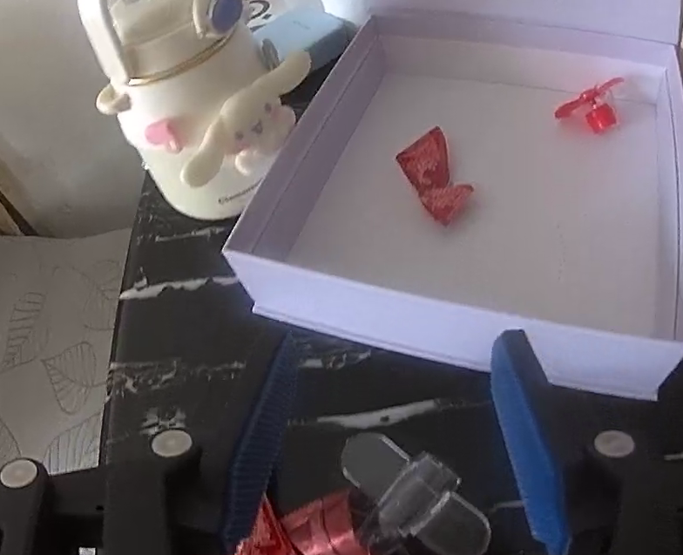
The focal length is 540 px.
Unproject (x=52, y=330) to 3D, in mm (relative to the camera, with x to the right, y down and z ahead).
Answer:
(-400, 86, 666)

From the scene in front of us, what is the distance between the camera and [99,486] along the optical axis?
0.254 feet

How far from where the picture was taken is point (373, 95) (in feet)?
1.208

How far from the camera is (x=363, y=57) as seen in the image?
346mm

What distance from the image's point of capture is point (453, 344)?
24.2cm

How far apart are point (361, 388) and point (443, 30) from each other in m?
0.242

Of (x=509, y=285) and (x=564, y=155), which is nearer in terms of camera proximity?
(x=509, y=285)

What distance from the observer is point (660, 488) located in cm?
6.5

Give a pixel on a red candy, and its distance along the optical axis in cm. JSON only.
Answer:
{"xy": [434, 175], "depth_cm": 30.4}

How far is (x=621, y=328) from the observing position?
0.242 m

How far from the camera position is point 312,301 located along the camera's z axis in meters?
0.258

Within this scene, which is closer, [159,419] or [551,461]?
[551,461]

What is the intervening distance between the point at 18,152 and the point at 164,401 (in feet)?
2.089

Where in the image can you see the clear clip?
[413, 495]

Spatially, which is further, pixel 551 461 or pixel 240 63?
pixel 240 63

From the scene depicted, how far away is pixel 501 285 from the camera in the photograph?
27.0cm

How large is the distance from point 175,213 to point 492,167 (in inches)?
8.33

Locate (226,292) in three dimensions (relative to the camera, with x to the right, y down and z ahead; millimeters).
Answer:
(-68, 10, 310)

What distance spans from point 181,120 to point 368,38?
159 millimetres
